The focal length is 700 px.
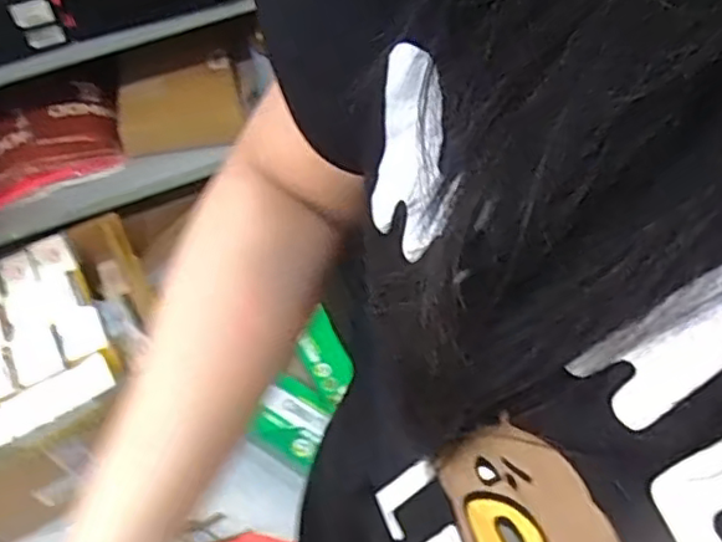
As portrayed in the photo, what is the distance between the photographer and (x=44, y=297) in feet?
3.498

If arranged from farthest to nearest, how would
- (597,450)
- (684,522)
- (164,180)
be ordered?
(164,180)
(597,450)
(684,522)

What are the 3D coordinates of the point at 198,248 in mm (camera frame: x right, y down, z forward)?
(-86, -13, 354)

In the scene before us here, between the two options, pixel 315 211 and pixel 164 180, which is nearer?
pixel 315 211

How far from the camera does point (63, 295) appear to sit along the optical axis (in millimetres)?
1069

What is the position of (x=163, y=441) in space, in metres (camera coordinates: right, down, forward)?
(-0.100, 0.084, 0.344)

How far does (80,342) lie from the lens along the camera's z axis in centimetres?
103.4

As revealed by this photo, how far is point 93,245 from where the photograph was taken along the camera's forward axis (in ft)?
3.981

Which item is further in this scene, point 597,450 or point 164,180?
point 164,180

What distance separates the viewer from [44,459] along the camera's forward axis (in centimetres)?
103.4

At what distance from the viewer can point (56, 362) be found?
39.94 inches

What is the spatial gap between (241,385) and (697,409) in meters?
0.218

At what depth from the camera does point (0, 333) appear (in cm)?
102.8

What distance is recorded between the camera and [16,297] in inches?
41.85

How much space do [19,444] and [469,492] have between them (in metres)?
0.880

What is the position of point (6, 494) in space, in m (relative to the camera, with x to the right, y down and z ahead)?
(-0.558, 0.347, 1.062)

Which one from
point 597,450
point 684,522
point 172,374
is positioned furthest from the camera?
point 172,374

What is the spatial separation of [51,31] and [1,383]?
0.520 metres

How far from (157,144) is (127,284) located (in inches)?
10.57

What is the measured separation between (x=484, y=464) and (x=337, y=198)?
0.149 metres

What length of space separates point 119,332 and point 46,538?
436mm

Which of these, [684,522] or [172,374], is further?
[172,374]

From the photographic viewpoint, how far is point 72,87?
1.135 m
